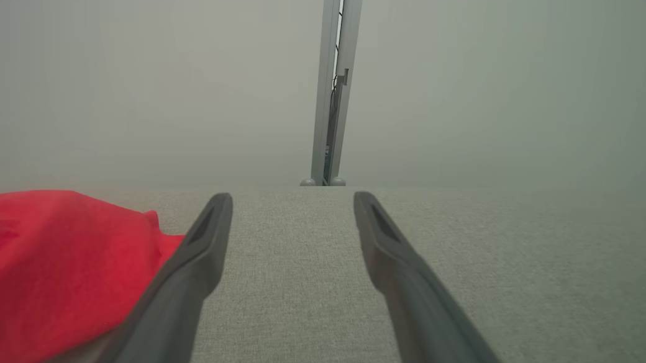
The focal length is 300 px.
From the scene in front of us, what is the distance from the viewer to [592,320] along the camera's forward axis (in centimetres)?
26.9

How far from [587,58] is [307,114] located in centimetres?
63.9

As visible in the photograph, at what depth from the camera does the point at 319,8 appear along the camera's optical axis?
1.899ft

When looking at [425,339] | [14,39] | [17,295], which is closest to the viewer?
[425,339]

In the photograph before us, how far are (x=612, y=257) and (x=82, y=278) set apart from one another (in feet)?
1.702

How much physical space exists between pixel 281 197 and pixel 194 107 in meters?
0.342

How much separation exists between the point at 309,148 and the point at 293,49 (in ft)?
0.699

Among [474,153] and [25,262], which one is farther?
[474,153]

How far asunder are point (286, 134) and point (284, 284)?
18.21 inches

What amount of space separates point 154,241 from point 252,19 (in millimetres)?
474

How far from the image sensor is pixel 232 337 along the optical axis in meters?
0.210

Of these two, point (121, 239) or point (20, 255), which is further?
point (121, 239)

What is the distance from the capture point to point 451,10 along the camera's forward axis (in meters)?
0.619

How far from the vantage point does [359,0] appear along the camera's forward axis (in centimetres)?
59.0

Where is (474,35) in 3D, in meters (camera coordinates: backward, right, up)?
(-0.646, 0.314, 0.304)

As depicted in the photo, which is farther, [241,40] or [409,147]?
[409,147]

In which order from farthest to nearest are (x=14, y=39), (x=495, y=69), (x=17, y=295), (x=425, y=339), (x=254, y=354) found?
(x=495, y=69) > (x=14, y=39) > (x=254, y=354) > (x=17, y=295) > (x=425, y=339)

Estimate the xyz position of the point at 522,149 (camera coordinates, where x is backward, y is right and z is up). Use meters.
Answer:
(-0.781, 0.491, 0.078)

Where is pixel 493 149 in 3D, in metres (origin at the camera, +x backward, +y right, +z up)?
(-0.769, 0.415, 0.079)

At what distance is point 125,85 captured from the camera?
0.572 metres

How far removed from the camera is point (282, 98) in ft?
2.098

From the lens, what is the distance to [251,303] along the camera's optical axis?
23.7 cm

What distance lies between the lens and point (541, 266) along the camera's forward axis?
32.8 cm
